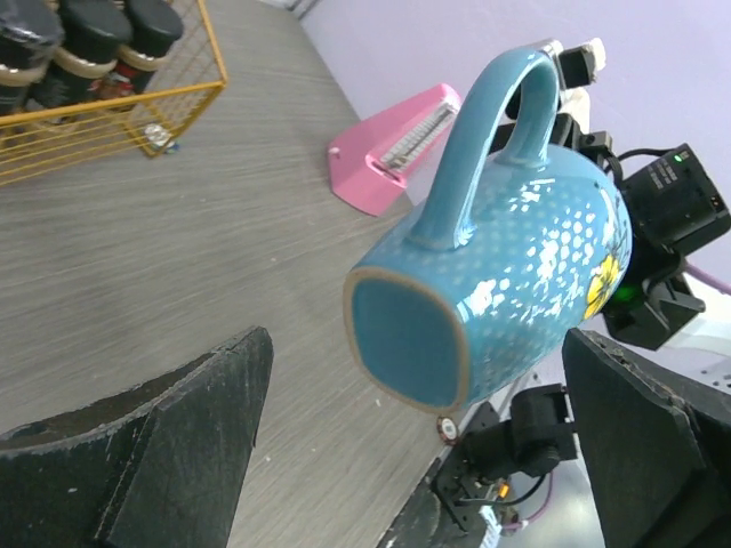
What distance along the pointing axis separates the jaws from the mug @ x=509, y=263 (inches)?

0.6

Need the left-right offset of the mug @ x=509, y=263 wrt the fingertips. Answer in inches.

1.0 to the right

